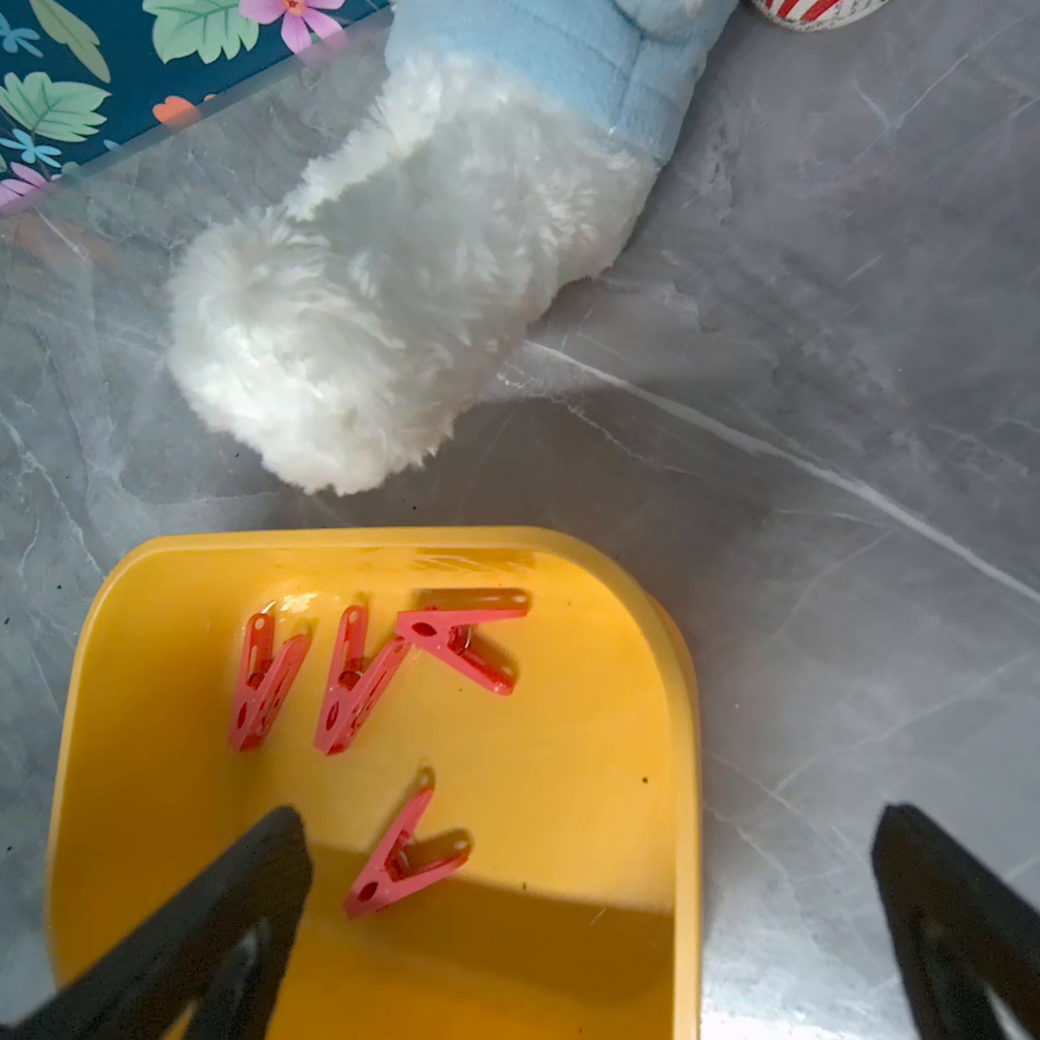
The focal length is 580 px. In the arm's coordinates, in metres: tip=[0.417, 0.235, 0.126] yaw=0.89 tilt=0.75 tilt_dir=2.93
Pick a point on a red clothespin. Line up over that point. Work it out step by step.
Red clothespin: pixel (386, 882)
Going straight down, the gripper lands at: (707, 733)
Gap right in the picture ≈ -0.121 m
Gap up in the picture ≈ -0.058 m
Picture right, in the arm's axes = (cos(yaw), sin(yaw)) = (cos(0.89), sin(0.89)) = (0.629, 0.777)
Picture up, in the arm's axes = (-sin(yaw), cos(yaw)) = (-0.777, 0.629)
Move = gap right * picture right + gap up * picture up = -0.121 * (0.629, 0.777) + (-0.058) * (-0.777, 0.629) = (-0.031, -0.130) m
Target = tip + move = (0.417, 0.235) + (-0.031, -0.130) = (0.386, 0.105) m
Distance to move = sqrt((-0.031)^2 + (-0.130)^2) = 0.134 m
Lined up already (within 0.02 m)? 0.134 >= 0.02, so no
